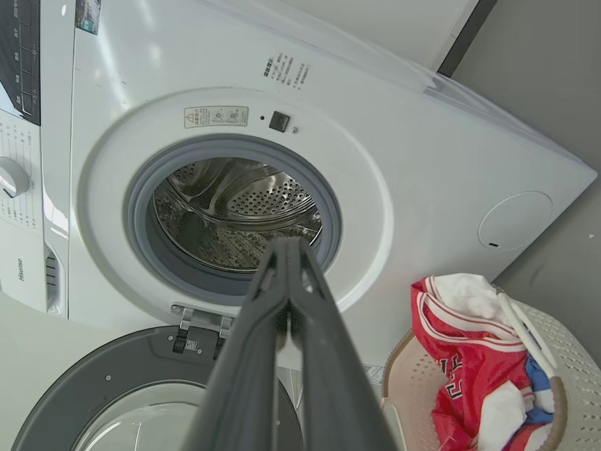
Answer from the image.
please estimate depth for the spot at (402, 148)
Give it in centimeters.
Close to 45.1 centimeters.

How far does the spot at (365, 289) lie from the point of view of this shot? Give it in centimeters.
I'd say 61.0 centimeters.

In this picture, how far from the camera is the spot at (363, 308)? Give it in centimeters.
Roughly 63.9 centimeters.

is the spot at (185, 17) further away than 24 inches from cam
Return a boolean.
False

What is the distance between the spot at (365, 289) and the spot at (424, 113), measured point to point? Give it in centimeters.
My estimate is 31.2 centimeters.

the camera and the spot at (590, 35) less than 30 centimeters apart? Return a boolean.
False

